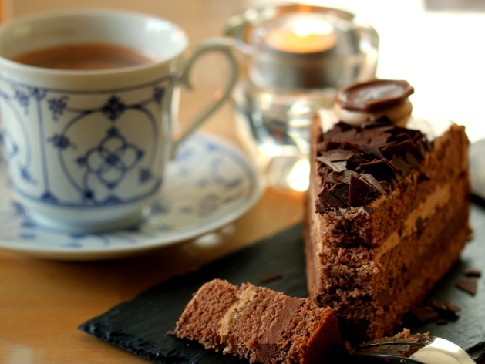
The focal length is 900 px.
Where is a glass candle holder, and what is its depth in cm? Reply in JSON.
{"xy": [294, 79], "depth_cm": 46.3}
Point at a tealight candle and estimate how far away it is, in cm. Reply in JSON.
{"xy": [303, 37], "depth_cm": 46.9}
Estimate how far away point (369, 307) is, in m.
0.35
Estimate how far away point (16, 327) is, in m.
0.37
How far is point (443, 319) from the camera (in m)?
0.37
